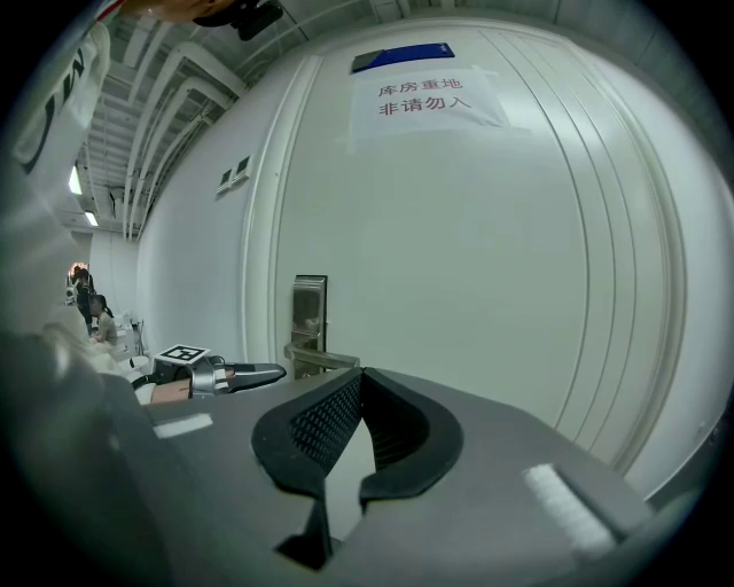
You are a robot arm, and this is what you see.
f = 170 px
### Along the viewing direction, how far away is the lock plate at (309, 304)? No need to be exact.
295 mm.

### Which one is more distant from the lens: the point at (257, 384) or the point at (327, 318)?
The point at (327, 318).

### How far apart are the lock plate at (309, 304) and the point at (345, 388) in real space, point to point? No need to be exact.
230 mm.

